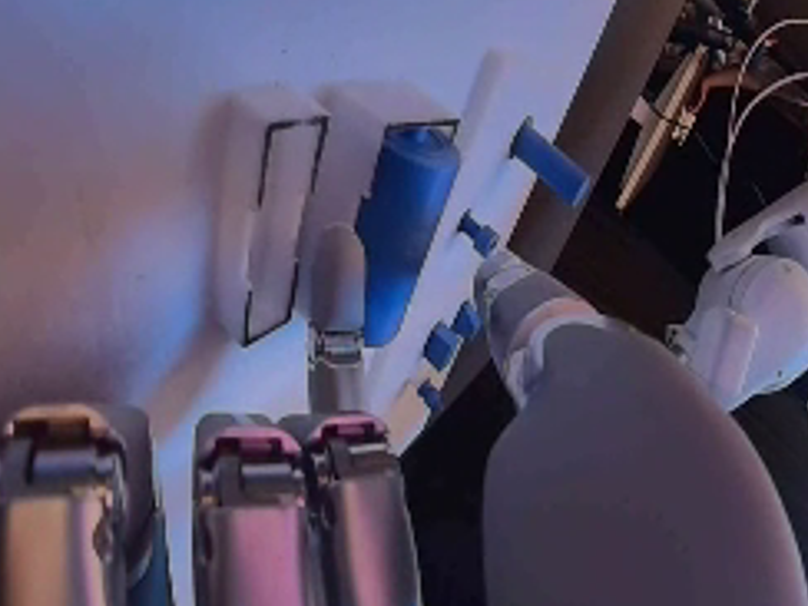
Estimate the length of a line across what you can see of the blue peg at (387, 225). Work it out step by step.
Actual size ~ 2.2 cm
Edge pixels: (360, 216), (432, 240)
Apparent size = sqrt((432 - 360)**2 + (240 - 216)**2) = 76 px
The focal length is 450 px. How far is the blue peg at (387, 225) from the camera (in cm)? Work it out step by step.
Depth = focal length * actual size / apparent size = 450 * 2.2 / 76 = 13.0 cm
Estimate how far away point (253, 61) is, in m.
0.08
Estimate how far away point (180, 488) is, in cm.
14.7
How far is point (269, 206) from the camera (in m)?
0.10
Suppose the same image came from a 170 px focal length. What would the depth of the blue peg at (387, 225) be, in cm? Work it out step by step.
Depth = focal length * actual size / apparent size = 170 * 2.2 / 76 = 4.9 cm
